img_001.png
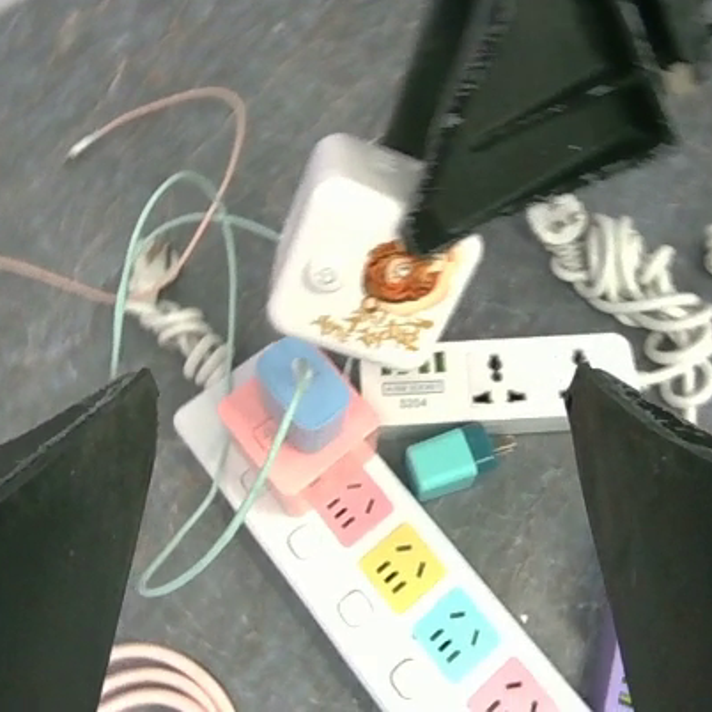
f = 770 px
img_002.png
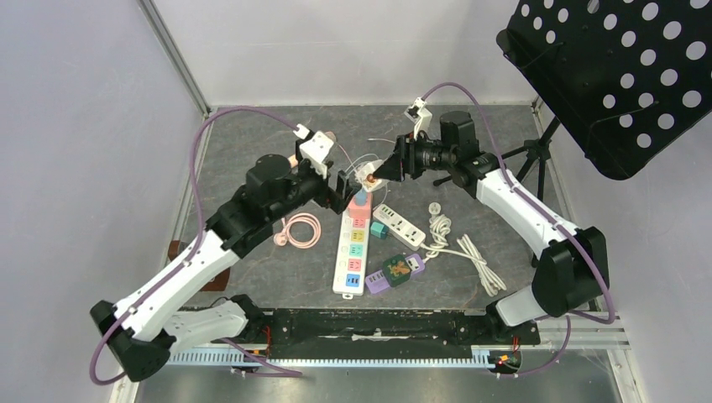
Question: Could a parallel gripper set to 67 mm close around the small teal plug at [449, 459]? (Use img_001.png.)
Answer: yes

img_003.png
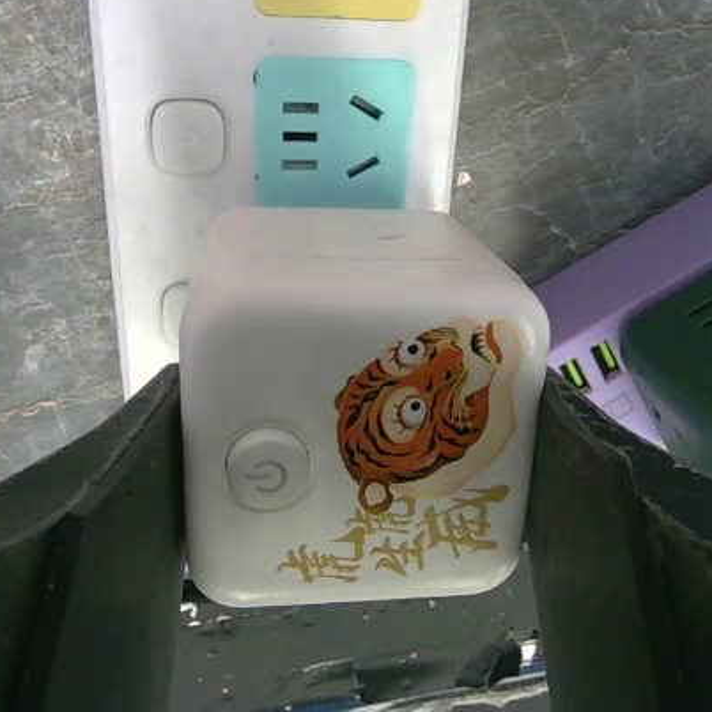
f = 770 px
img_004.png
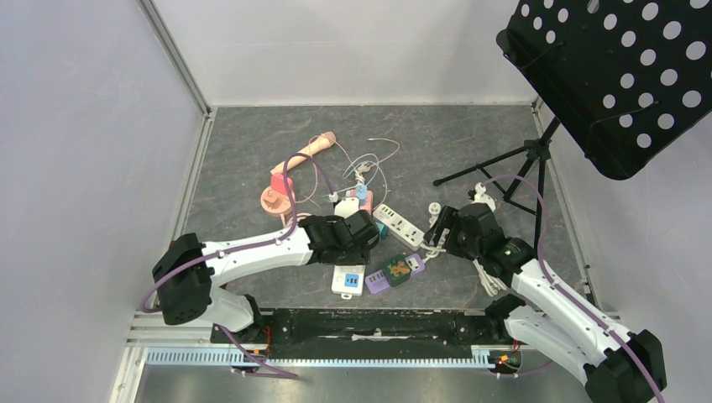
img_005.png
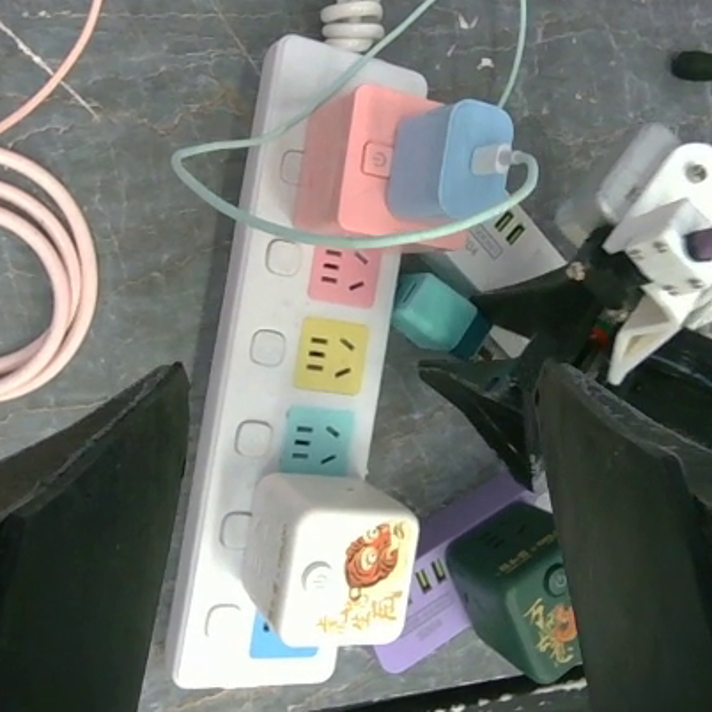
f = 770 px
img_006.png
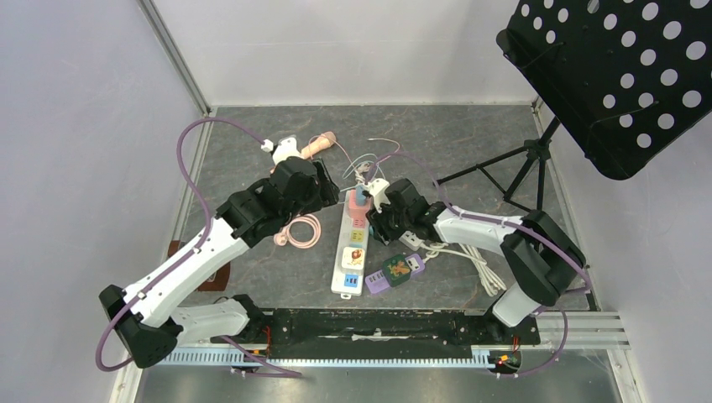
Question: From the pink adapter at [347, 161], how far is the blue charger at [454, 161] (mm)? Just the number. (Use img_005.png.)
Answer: 51

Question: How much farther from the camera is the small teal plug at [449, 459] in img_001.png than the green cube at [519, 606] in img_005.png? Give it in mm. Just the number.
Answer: 72

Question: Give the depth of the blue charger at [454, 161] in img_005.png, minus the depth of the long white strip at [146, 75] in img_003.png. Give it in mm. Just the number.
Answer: 113

